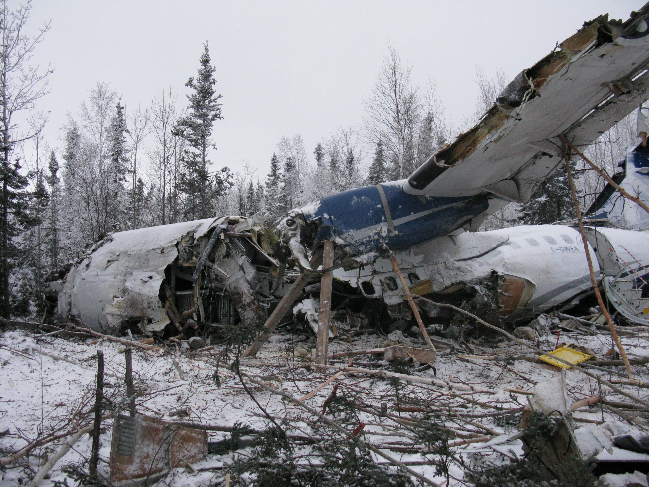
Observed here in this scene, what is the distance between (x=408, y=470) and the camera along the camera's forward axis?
2.04m

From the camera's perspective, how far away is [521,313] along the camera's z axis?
21.2 ft

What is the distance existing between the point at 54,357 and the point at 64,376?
0.85 meters

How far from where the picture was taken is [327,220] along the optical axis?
518cm

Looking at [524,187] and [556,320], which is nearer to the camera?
[524,187]

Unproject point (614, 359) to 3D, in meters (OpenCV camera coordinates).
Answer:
(3.76, 1.51, 4.58)

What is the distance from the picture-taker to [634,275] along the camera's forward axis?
6.79 meters

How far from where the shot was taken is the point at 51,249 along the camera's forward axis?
2028cm

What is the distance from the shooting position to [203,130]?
20.5 meters

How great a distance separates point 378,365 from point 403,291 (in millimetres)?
1755

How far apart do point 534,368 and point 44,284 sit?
12.9m

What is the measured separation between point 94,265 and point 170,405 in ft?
18.3

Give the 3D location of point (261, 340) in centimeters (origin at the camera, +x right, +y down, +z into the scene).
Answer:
(-73, 111, 406)

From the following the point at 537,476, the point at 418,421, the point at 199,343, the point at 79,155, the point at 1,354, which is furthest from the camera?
the point at 79,155

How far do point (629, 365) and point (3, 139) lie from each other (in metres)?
16.3

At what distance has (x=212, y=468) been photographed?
2.28 m

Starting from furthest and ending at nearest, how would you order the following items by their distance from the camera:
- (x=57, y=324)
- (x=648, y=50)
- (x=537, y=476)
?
1. (x=57, y=324)
2. (x=648, y=50)
3. (x=537, y=476)

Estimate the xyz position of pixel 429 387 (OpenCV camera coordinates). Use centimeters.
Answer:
(118, 162, 397)

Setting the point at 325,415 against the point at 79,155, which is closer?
the point at 325,415

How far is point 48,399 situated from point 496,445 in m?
4.12

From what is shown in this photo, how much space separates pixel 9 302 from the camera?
10.9m

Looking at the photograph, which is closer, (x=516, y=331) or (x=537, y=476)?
(x=537, y=476)

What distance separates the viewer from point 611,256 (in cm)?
684
